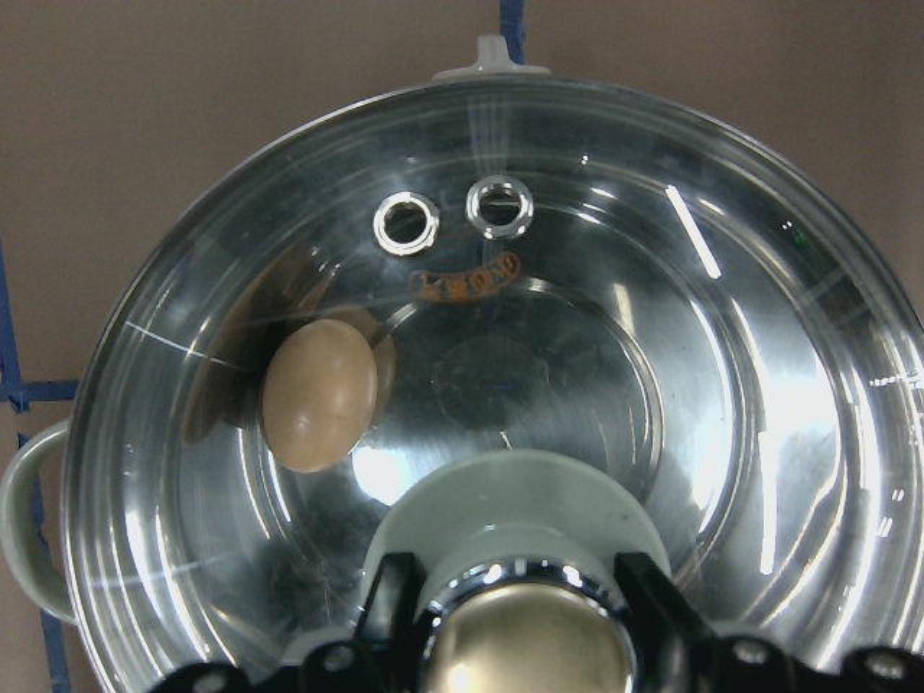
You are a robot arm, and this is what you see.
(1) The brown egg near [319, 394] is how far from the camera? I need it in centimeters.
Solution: 23.9 cm, roughly.
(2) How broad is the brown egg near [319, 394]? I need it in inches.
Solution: Maybe 1.6 in.
